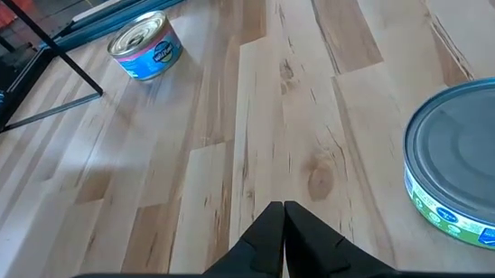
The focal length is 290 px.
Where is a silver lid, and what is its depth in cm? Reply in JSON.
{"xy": [475, 140], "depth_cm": 14.1}
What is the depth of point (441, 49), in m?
0.22
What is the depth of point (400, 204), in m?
0.17
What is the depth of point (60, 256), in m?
0.25
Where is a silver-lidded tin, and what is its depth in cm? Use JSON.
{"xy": [145, 49], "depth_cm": 34.2}
